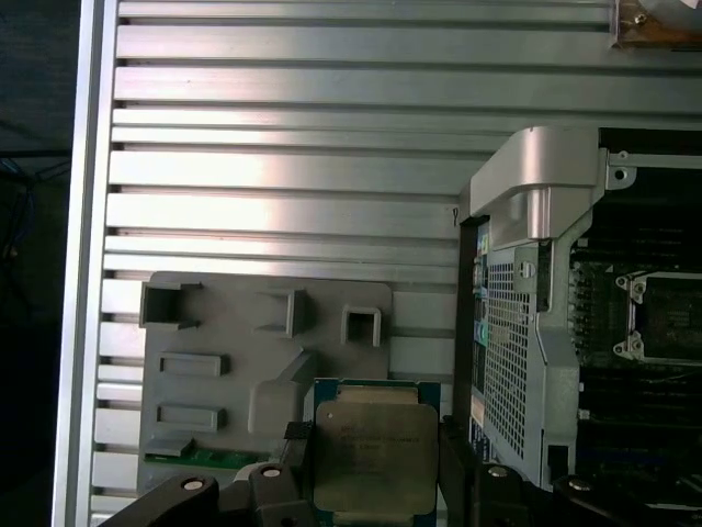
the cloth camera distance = No cloth in view.
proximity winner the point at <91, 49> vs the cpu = The cpu.
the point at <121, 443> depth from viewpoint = 396 millimeters.
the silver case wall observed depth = 238 millimeters.
